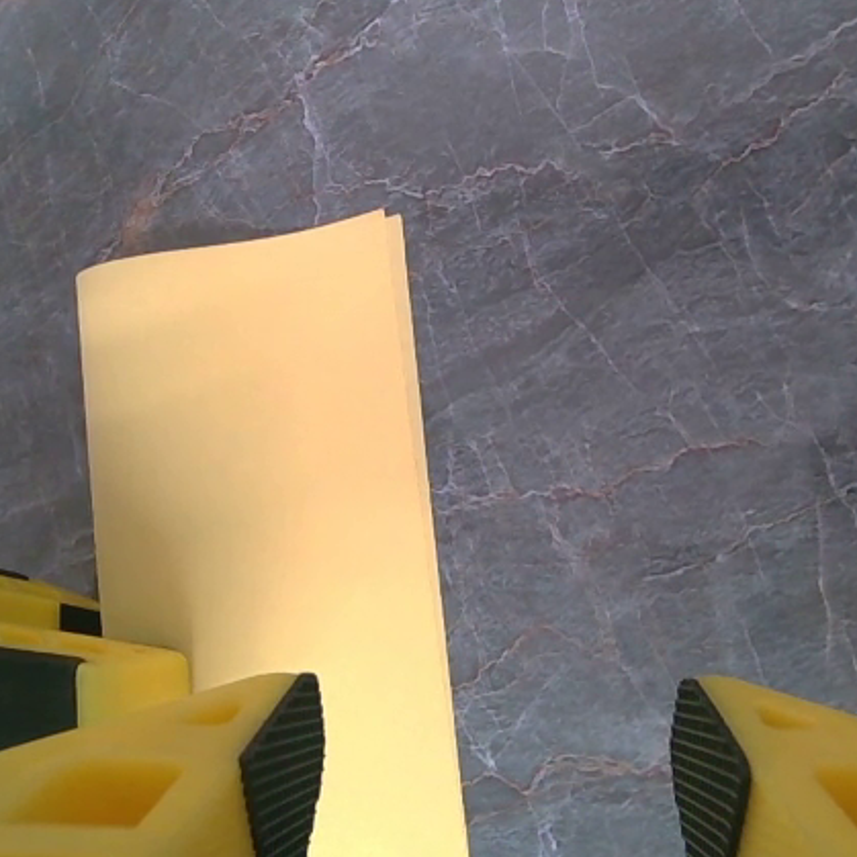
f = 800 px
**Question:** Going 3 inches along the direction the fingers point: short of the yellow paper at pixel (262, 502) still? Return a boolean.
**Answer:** True

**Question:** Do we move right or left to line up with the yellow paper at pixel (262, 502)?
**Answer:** left

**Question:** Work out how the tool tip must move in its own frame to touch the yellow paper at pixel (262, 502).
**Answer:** 2.3 inches left, 1.3 inches down and 3.8 inches forward

